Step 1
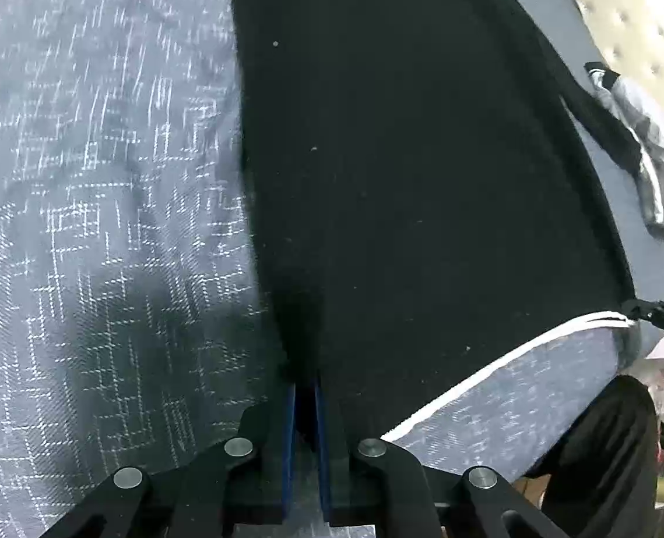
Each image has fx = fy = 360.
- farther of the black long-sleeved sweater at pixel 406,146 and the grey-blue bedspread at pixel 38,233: the black long-sleeved sweater
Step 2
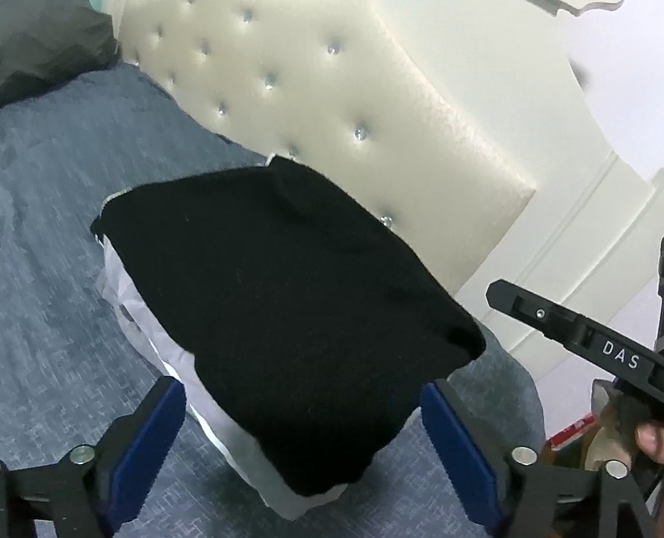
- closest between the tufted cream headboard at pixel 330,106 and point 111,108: the tufted cream headboard at pixel 330,106
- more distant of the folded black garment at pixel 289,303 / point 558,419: point 558,419
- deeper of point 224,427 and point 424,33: point 424,33
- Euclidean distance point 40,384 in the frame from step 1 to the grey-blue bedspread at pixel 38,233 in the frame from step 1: 0.06 meters
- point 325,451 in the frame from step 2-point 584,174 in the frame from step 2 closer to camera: point 325,451 in the frame from step 2
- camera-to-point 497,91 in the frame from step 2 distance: 0.38 meters
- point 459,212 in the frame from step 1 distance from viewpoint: 0.20 meters
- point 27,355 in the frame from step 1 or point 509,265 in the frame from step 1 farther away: point 509,265 in the frame from step 1
